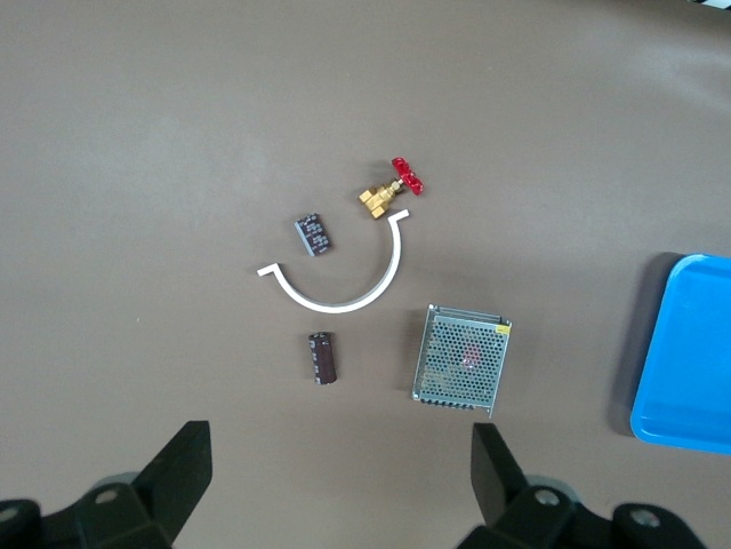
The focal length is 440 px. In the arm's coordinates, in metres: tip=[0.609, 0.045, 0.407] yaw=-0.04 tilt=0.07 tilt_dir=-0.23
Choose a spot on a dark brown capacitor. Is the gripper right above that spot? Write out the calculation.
Dark brown capacitor: at (321, 342)
Going straight down, the gripper lands at: (338, 295)
Gap right in the picture ≈ -0.023 m
Gap up in the picture ≈ -0.057 m
Picture right, in the arm's axes = (cos(yaw), sin(yaw)) = (cos(-0.04), sin(-0.04)) = (0.999, -0.040)
Picture up, in the arm's axes = (-sin(yaw), cos(yaw)) = (0.040, 0.999)
Move = gap right · picture right + gap up · picture up = -0.023 · (0.999, -0.040) + (-0.057) · (0.040, 0.999) = (-0.025, -0.056) m
New position = tip + move = (0.609, 0.045) + (-0.025, -0.056) = (0.584, -0.011) m
Length of the move = √((-0.025)² + (-0.056)²) = 0.061 m
Lined up (within 0.02 m)? 0.061 ≥ 0.02, so no
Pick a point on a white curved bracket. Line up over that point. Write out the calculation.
White curved bracket: at (351, 305)
Going straight down, the gripper lands at: (338, 295)
Gap right in the picture ≈ 0.016 m
Gap up in the picture ≈ -0.010 m
Picture right, in the arm's axes = (cos(yaw), sin(yaw)) = (cos(-0.04), sin(-0.04)) = (0.999, -0.040)
Picture up, in the arm's axes = (-sin(yaw), cos(yaw)) = (0.040, 0.999)
Move = gap right · picture right + gap up · picture up = 0.016 · (0.999, -0.040) + (-0.010) · (0.040, 0.999) = (0.016, -0.011) m
New position = tip + move = (0.609, 0.045) + (0.016, -0.011) = (0.625, 0.034) m
Length of the move = √(0.016² + (-0.011)²) = 0.019 m
Already lined up (within 0.02 m)? 0.019 < 0.02, so yes
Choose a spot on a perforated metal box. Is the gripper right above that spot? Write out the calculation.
Perforated metal box: at (463, 342)
Going straight down, the gripper lands at: (338, 295)
Gap right in the picture ≈ 0.155 m
Gap up in the picture ≈ -0.060 m
Picture right, in the arm's axes = (cos(yaw), sin(yaw)) = (cos(-0.04), sin(-0.04)) = (0.999, -0.040)
Picture up, in the arm's axes = (-sin(yaw), cos(yaw)) = (0.040, 0.999)
Move = gap right · picture right + gap up · picture up = 0.155 · (0.999, -0.040) + (-0.060) · (0.040, 0.999) = (0.152, -0.066) m
New position = tip + move = (0.609, 0.045) + (0.152, -0.066) = (0.761, -0.021) m
Length of the move = √(0.152² + (-0.066)²) = 0.166 m
Lined up (within 0.02 m)? 0.166 ≥ 0.02, so no
